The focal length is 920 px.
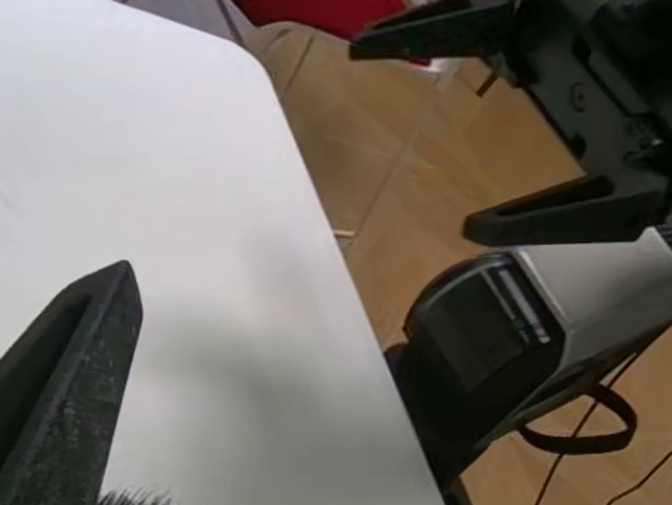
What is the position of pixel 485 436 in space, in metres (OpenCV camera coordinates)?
(0.081, 0.099, 0.483)

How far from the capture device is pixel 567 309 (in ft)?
1.53

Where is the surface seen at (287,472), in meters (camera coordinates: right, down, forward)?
(-0.021, 0.096, 0.398)

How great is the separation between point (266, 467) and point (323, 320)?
109mm

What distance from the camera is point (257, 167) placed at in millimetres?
548

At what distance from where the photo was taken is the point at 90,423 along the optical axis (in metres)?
0.11

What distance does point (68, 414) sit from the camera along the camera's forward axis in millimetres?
99

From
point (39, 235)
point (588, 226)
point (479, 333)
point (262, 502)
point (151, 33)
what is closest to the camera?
point (588, 226)

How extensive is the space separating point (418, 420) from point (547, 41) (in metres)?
0.22

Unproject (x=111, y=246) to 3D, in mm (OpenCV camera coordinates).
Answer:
(-104, -2, 439)

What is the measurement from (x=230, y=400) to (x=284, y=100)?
5.497ft

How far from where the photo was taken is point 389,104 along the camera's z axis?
7.499ft

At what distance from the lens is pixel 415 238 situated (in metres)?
1.94

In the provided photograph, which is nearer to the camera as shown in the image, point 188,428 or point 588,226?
point 588,226

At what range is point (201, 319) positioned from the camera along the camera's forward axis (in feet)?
1.44

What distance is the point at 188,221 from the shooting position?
0.48m

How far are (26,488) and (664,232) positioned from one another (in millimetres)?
452

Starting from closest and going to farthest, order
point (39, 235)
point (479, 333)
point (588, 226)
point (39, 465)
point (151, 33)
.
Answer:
1. point (39, 465)
2. point (588, 226)
3. point (39, 235)
4. point (479, 333)
5. point (151, 33)

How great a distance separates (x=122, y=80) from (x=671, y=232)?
0.32 m

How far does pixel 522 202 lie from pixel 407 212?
5.485ft

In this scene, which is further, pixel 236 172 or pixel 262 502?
pixel 236 172

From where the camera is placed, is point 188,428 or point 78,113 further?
point 78,113

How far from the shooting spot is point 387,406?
0.46 meters
